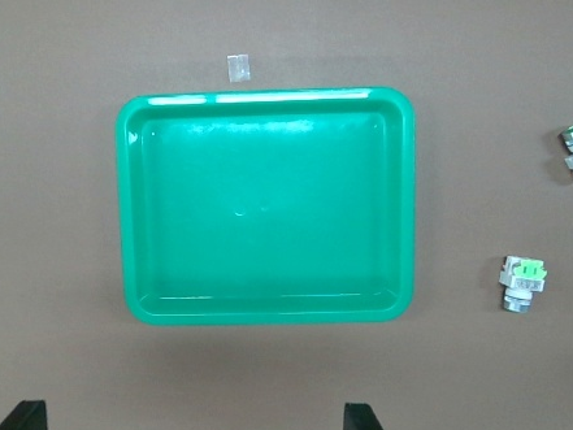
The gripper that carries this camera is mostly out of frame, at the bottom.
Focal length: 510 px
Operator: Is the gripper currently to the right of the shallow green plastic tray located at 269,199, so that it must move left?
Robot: No.
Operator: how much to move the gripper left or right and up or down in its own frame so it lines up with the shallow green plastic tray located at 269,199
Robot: Right: 5.8 cm, up: 5.3 cm.
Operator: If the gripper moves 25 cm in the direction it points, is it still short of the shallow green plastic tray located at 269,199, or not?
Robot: Yes.
